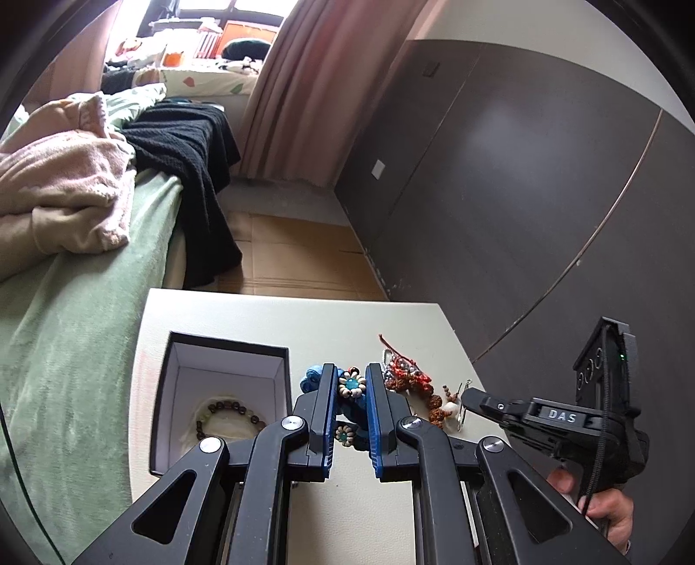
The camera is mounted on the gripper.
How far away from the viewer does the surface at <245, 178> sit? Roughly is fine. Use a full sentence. The surface at <245, 178> sits 54 inches from the camera.
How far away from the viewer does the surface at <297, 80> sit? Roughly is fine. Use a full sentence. The surface at <297, 80> sits 38 inches from the camera.
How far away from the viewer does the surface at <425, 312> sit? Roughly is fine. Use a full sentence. The surface at <425, 312> sits 16 inches from the camera.
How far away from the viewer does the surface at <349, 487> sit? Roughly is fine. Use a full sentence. The surface at <349, 487> sits 8 inches from the camera.
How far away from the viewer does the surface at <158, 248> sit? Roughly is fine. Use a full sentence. The surface at <158, 248> sits 13 inches from the camera.
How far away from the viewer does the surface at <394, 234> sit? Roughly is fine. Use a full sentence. The surface at <394, 234> sits 43 inches from the camera.
